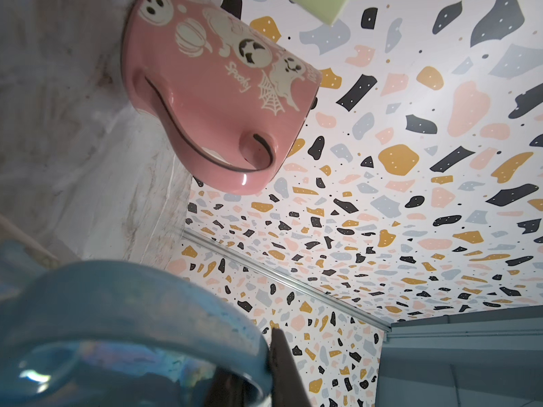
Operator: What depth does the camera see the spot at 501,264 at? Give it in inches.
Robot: around 21.4 in
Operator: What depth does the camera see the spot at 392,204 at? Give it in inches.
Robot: around 19.1 in
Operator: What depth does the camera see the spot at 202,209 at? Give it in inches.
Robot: around 27.7 in
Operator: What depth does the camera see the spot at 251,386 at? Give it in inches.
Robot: around 2.8 in
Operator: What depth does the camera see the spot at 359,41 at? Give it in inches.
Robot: around 11.5 in
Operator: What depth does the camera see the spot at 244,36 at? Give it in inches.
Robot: around 5.7 in
